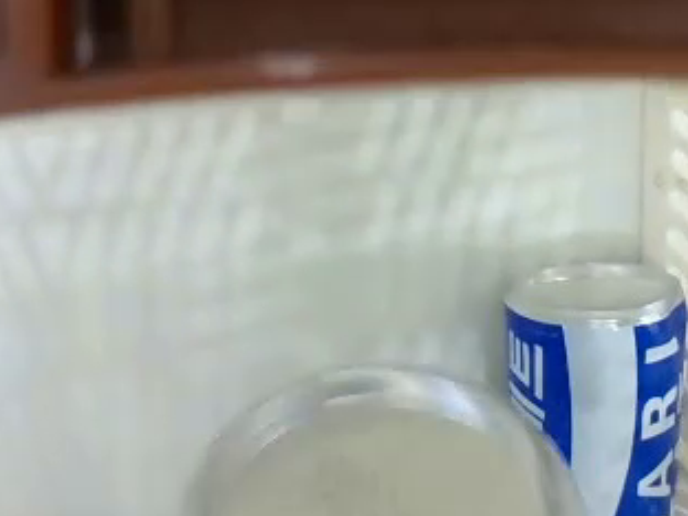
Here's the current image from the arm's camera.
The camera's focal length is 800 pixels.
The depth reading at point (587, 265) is 0.237 metres.
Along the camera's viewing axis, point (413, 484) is 0.109 metres out.
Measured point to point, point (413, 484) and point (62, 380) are 0.159 metres apart.
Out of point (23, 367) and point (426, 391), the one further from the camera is point (23, 367).
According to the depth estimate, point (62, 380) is 0.235 metres from the camera.
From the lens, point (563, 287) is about 0.222 metres away.
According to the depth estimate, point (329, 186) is 0.228 metres from the camera.
